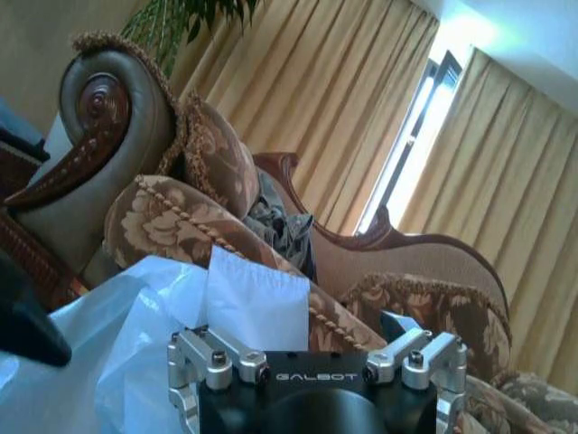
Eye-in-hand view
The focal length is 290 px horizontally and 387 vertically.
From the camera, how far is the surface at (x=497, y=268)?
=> 7.2 feet
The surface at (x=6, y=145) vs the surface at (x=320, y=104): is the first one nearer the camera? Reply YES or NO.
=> YES
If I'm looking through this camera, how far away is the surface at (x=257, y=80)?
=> 8.0 feet
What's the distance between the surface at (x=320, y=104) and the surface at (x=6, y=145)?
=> 6.3 feet
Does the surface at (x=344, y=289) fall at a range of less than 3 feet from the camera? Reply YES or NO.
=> NO
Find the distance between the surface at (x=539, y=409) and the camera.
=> 3.5 feet
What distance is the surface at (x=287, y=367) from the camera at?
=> 0.4 feet
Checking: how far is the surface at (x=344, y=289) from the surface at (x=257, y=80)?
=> 5.2 feet
